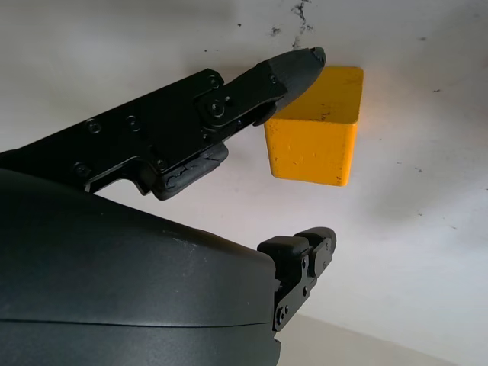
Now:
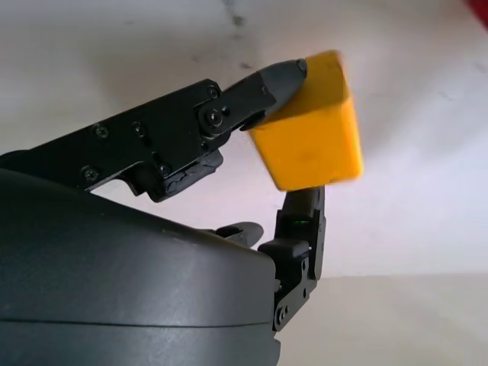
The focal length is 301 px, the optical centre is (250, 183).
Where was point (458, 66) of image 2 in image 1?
out of view
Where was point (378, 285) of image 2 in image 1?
[379, 351]
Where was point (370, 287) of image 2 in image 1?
[370, 350]
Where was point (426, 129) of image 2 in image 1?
[459, 214]
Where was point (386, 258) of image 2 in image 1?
[394, 326]
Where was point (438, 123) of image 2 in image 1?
[473, 212]
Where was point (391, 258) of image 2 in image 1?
[399, 327]
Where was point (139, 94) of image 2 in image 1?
hidden
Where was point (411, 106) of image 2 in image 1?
[447, 188]
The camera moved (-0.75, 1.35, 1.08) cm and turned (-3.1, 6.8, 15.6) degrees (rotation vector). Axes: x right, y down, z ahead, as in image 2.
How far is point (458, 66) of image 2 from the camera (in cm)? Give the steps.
In image 1: out of view, so can't triangulate
Depth ≈ 18.5 cm
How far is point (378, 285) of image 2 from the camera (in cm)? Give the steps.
In image 1: (379, 351)
Lens distortion: small
Corrected for the turn = (379, 351) rotated by (3.1, -6.8, -15.6) degrees = (371, 290)
Shift in x = 371 − 378 = -7 px, too small to triangulate
Depth ≈ 56.7 cm
